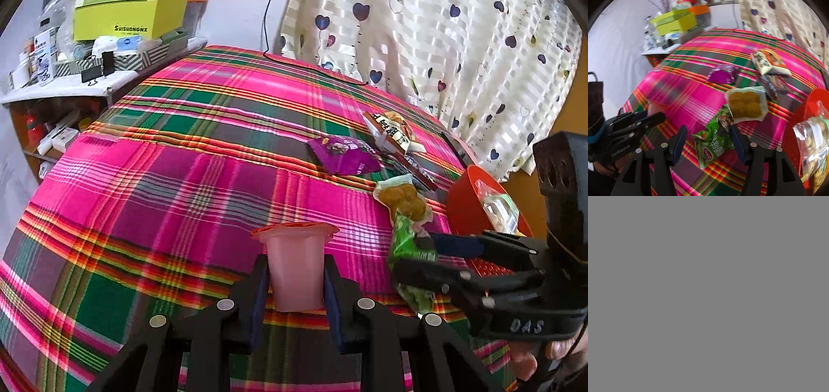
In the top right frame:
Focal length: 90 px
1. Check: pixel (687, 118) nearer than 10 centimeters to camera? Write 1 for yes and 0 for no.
0
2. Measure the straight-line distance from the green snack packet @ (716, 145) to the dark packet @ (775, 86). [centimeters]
Around 13.5 centimeters, point to point.
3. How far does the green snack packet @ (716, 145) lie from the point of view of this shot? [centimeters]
Looks like 10.9 centimeters.
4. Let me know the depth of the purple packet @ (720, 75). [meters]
The purple packet @ (720, 75) sits about 0.174 meters away.
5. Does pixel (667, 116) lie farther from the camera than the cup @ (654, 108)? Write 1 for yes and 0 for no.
1
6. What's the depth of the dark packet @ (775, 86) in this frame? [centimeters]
About 12.9 centimeters.
